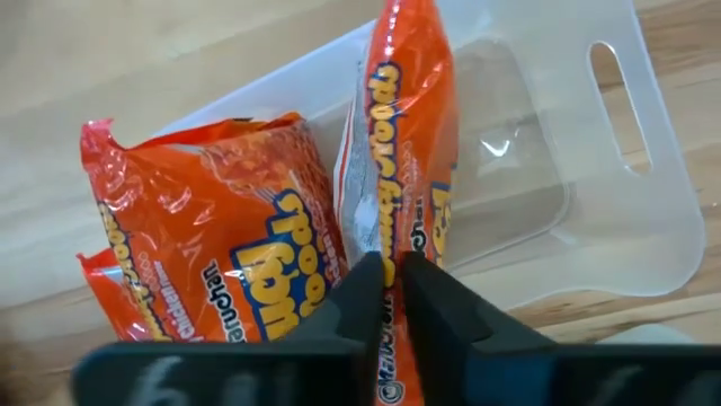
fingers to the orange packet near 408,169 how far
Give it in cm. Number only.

3.1

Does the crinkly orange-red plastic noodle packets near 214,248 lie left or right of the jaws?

left

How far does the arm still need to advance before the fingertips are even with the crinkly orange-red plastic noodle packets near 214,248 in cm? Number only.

1.7

